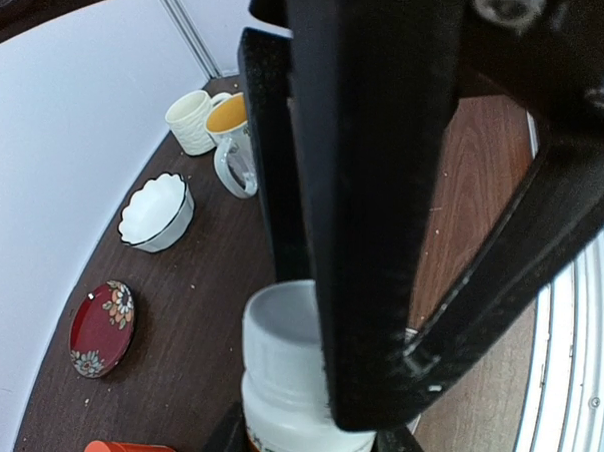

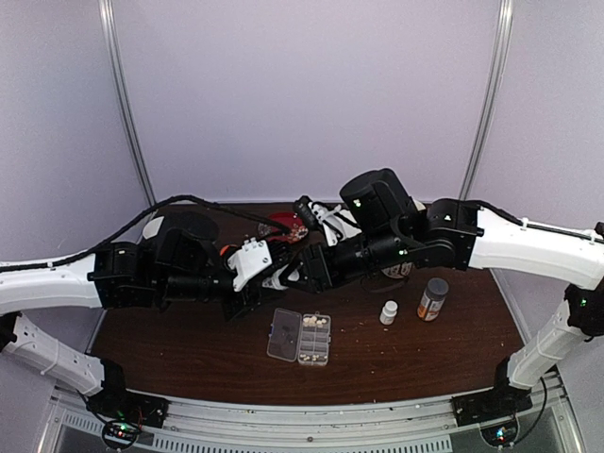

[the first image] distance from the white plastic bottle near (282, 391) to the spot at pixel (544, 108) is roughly 63 mm
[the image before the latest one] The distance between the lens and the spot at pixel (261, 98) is 79 mm.
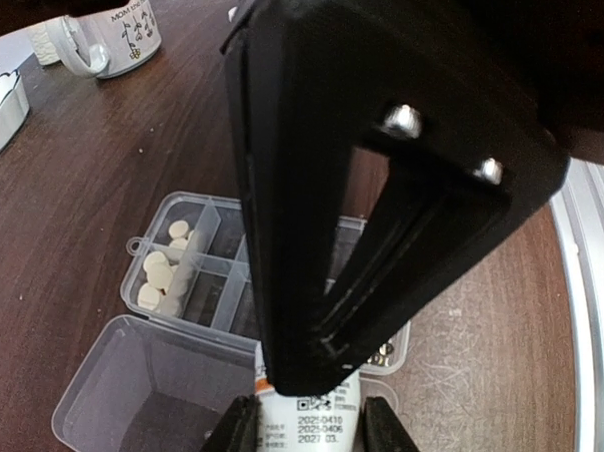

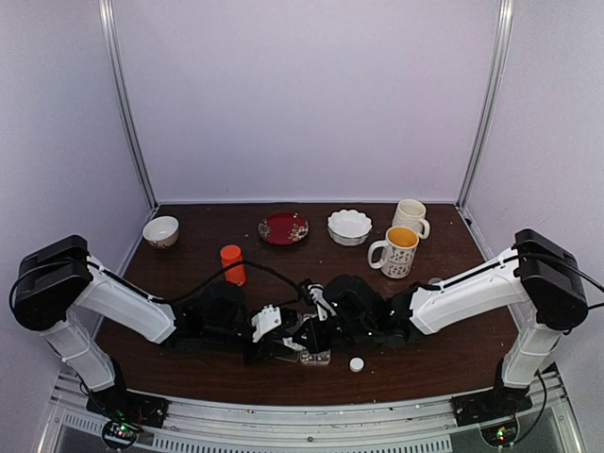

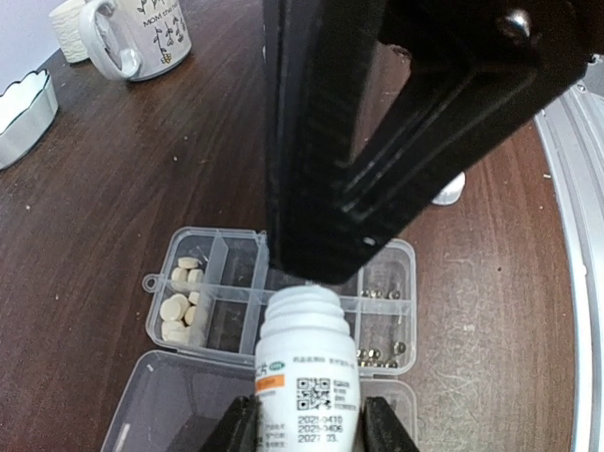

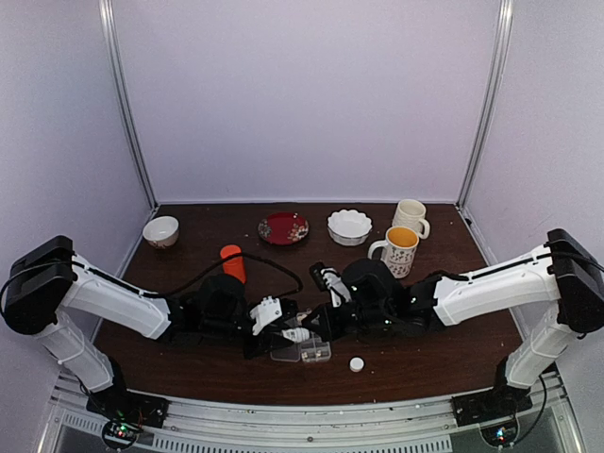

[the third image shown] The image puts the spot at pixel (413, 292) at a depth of 65 mm.
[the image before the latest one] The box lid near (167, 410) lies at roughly 141 mm from the camera.
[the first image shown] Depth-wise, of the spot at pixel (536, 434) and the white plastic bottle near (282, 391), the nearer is the white plastic bottle near (282, 391).
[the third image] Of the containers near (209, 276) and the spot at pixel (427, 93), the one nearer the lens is the spot at pixel (427, 93).
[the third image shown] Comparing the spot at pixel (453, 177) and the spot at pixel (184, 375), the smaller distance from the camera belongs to the spot at pixel (453, 177).
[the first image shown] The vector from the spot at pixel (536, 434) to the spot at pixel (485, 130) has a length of 392 mm.
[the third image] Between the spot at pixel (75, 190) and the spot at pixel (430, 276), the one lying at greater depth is the spot at pixel (75, 190).
